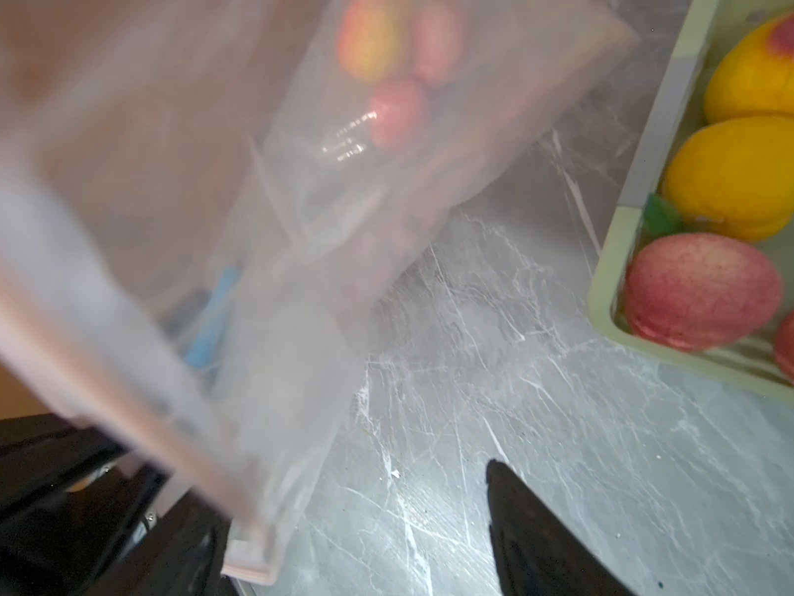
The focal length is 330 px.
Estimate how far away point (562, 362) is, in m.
0.245
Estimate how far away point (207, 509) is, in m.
0.081
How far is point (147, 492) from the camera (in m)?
0.123
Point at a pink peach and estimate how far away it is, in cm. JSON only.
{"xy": [703, 286], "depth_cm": 16.7}
